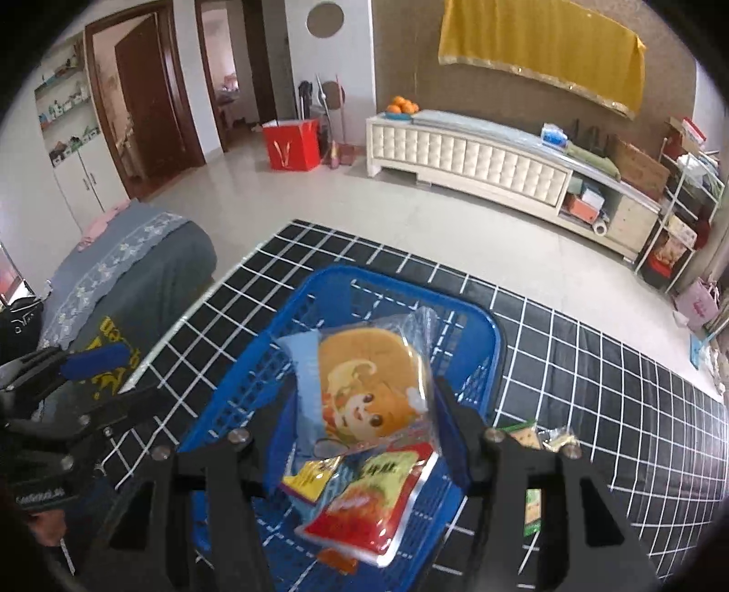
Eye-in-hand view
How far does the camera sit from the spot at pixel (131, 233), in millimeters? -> 602
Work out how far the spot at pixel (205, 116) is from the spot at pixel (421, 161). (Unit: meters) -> 2.228
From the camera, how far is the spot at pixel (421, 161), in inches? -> 53.7
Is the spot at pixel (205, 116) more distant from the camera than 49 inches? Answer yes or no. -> yes
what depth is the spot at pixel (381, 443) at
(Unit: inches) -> 3.7
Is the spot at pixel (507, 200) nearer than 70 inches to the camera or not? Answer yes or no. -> yes
